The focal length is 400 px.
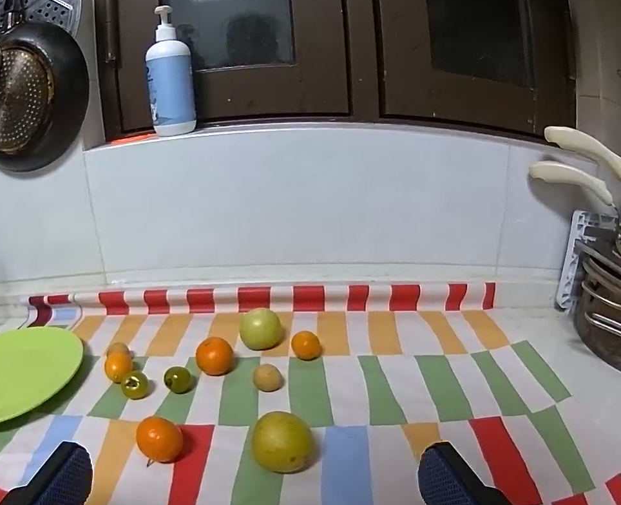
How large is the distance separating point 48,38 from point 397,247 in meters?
0.554

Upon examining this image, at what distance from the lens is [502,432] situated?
1.041 feet

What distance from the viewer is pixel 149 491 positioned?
0.250m

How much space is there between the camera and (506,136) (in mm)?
548

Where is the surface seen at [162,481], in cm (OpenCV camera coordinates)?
(-11.5, 17.9, 26.0)

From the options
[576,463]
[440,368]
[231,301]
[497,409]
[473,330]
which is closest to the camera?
[576,463]

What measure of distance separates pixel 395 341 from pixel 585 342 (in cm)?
30.0

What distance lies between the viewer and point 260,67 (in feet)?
1.722

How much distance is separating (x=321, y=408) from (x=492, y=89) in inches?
20.79

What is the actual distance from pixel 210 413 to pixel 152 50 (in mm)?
452

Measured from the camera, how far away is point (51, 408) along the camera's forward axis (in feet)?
1.083

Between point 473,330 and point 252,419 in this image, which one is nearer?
point 252,419

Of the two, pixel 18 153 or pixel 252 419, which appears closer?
pixel 252 419

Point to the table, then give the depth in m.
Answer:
[535, 332], 0.493 m

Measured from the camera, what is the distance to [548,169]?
0.479 m

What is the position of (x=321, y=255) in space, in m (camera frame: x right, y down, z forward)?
(0.015, 0.004, 0.547)

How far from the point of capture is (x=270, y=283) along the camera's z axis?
0.537m

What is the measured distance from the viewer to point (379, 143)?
19.69 inches
